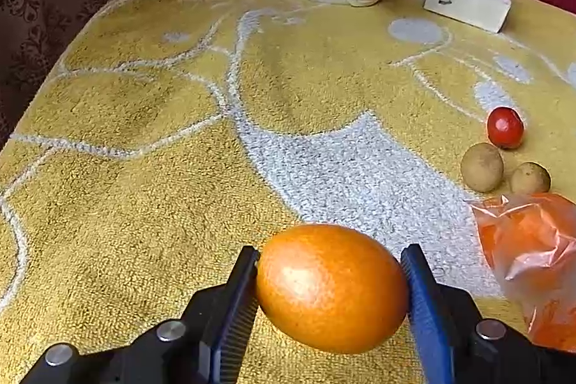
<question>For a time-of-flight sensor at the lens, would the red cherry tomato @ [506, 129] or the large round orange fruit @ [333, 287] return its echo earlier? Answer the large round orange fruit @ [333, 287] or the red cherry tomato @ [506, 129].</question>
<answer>the large round orange fruit</answer>
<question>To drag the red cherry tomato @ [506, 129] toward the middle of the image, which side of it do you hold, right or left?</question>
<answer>left</answer>
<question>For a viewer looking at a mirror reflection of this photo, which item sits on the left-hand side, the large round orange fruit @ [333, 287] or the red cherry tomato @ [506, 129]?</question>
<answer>the red cherry tomato</answer>
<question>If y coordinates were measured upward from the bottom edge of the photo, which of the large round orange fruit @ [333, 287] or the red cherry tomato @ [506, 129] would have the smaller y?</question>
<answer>the large round orange fruit</answer>
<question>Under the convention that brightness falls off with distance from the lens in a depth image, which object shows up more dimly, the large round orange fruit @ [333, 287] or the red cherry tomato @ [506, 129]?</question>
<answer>the red cherry tomato</answer>
